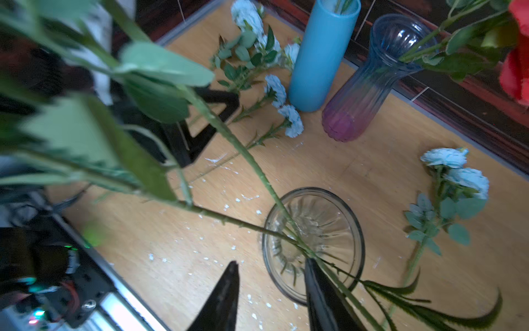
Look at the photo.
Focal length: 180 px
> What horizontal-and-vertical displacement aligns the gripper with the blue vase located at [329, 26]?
99 millimeters right, 140 millimeters up
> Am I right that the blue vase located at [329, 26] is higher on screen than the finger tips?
yes
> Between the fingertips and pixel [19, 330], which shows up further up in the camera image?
the fingertips
